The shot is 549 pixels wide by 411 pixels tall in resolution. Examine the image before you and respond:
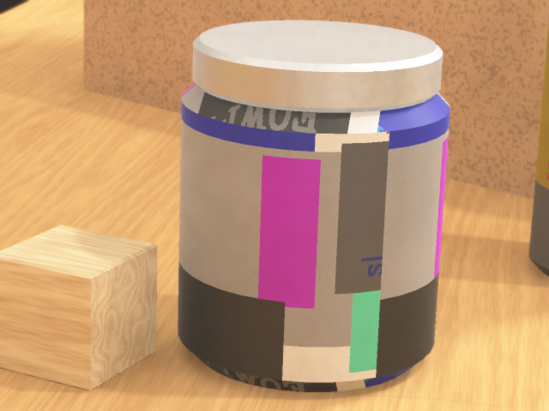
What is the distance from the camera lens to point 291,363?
47.7cm

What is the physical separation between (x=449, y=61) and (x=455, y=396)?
270 mm

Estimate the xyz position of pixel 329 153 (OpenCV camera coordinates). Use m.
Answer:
(0.016, -0.015, 0.457)

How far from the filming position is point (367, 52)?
474 mm

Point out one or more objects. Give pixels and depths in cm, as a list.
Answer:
- block (77, 306): 47.3 cm

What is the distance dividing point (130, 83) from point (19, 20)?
10.84 inches

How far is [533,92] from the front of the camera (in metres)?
0.696

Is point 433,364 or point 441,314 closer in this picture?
point 433,364

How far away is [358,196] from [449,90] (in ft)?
0.901

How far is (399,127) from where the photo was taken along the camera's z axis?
1.520 ft

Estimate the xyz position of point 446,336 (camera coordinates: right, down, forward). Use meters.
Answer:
(0.060, 0.046, 0.536)

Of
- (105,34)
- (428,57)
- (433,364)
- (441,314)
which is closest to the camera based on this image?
(428,57)

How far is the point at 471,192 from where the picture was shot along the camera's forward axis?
0.715 m

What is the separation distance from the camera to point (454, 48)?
2.361 feet

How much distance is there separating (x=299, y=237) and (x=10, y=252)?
95 millimetres

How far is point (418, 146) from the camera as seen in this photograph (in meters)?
0.470

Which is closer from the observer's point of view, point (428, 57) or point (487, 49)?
point (428, 57)

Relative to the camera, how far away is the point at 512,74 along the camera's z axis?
0.701 metres
